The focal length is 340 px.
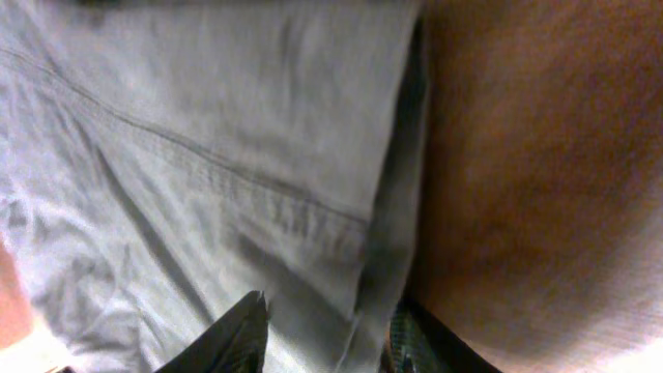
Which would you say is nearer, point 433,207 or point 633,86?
point 633,86

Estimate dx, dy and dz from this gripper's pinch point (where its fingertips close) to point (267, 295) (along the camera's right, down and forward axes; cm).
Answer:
(-2.2, 0.6, 2.9)

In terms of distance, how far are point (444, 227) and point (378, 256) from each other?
0.069ft

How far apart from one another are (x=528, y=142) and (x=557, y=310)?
0.038 m

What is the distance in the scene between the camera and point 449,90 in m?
0.072

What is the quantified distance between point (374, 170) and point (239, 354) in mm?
52

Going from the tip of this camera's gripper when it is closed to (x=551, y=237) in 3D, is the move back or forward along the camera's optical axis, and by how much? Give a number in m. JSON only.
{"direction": "back", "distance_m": 0.025}

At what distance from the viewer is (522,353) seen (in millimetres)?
81

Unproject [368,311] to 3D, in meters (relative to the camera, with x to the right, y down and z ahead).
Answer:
(0.012, 0.038, 0.101)

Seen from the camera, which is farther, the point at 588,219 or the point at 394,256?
the point at 394,256

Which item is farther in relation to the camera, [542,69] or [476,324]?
[476,324]

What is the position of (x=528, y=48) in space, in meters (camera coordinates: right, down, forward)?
(0.037, -0.025, 0.061)

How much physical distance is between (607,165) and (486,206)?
2.3 cm

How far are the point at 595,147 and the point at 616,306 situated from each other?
33 millimetres

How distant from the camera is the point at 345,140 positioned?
88 mm

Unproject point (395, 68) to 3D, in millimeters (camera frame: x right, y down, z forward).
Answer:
(15, -26, 75)

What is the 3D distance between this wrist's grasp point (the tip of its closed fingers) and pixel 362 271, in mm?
14

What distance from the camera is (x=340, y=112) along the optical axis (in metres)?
0.086

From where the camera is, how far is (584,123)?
0.060 meters

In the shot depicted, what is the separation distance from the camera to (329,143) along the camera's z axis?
90 millimetres

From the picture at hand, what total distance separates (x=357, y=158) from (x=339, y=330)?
58 millimetres

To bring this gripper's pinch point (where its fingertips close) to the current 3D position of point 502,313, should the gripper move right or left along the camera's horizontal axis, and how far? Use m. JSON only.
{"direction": "right", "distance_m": 0.042}

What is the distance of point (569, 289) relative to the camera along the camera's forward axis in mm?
71

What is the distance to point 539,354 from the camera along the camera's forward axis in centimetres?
7.9

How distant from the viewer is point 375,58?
0.077 m
